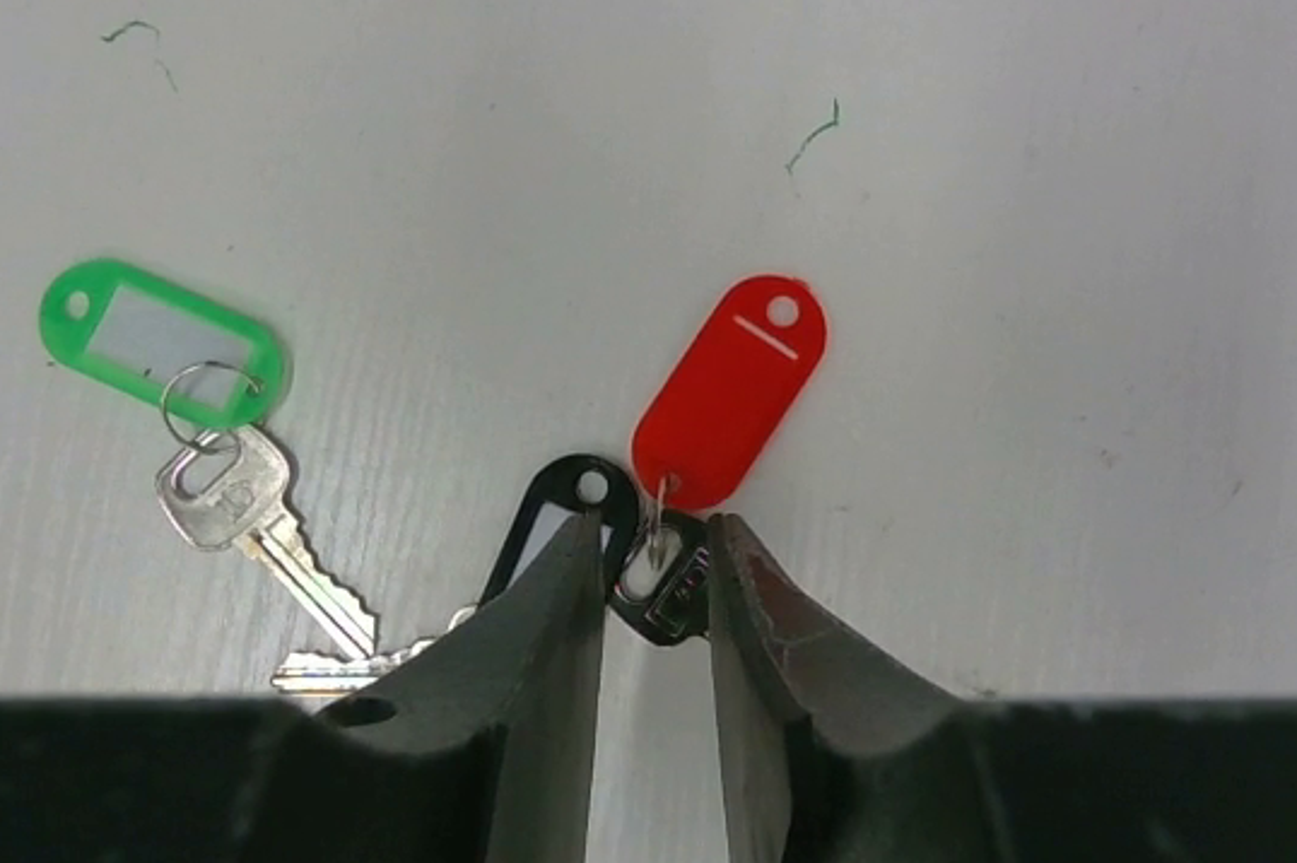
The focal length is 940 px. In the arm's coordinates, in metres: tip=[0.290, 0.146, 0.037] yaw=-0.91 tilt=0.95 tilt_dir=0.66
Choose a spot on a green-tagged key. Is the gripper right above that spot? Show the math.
Green-tagged key: pixel (155, 338)
Where the gripper would land: (656, 523)
Gap right in the picture ~ -0.096 m
Gap up in the picture ~ 0.035 m
Picture right, in the arm's axes = (cos(yaw), sin(yaw)) = (cos(-0.91), sin(-0.91)) = (0.614, -0.790)
Picture up, in the arm's axes = (-sin(yaw), cos(yaw)) = (0.790, 0.614)
Move = gap right * picture right + gap up * picture up = -0.096 * (0.614, -0.790) + 0.035 * (0.790, 0.614) = (-0.031, 0.097) m
Goal = tip + move = (0.290, 0.146) + (-0.031, 0.097) = (0.259, 0.243) m
Length of the move = sqrt((-0.031)**2 + 0.097**2) = 0.102 m
Lined up (within 0.02 m)? 0.102 >= 0.02, so no
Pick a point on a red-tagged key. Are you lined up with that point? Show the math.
Red-tagged key: pixel (729, 389)
Where the gripper would land: (656, 523)
Gap right in the picture ~ 0.015 m
Gap up in the picture ~ 0.025 m
Picture right, in the arm's axes = (cos(yaw), sin(yaw)) = (cos(-0.91), sin(-0.91)) = (0.614, -0.790)
Picture up, in the arm's axes = (-sin(yaw), cos(yaw)) = (0.790, 0.614)
Move = gap right * picture right + gap up * picture up = 0.015 * (0.614, -0.790) + 0.025 * (0.790, 0.614) = (0.029, 0.004) m
Goal = tip + move = (0.290, 0.146) + (0.029, 0.004) = (0.319, 0.150) m
Length of the move = sqrt(0.029**2 + 0.004**2) = 0.029 m
Lined up (within 0.02 m)? 0.029 >= 0.02, so no
